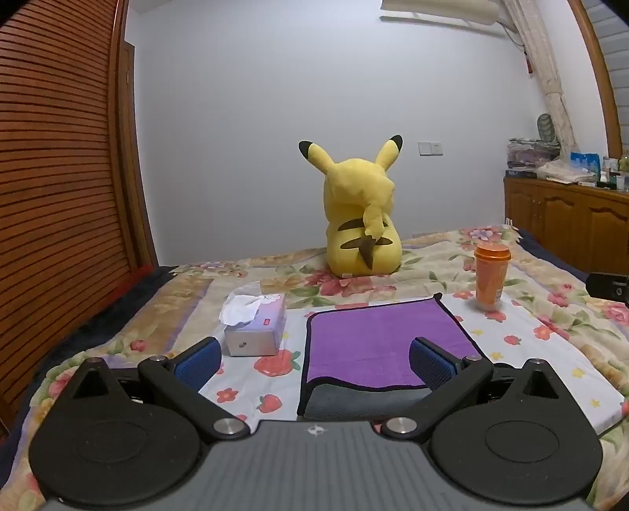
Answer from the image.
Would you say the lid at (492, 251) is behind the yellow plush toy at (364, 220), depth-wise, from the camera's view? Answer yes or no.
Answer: no
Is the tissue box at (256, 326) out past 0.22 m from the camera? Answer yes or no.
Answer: yes
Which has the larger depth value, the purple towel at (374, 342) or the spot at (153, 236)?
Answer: Of the purple towel at (374, 342) and the spot at (153, 236), the more distant from the viewpoint is the spot at (153, 236).
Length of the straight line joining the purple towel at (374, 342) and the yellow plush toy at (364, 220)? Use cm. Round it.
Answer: The vector from the purple towel at (374, 342) to the yellow plush toy at (364, 220) has a length of 41 cm.
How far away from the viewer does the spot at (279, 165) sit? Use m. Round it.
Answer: In camera coordinates, the spot at (279, 165) has a depth of 1.73 m.
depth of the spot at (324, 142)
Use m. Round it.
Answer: The spot at (324, 142) lies at roughly 1.69 m from the camera.
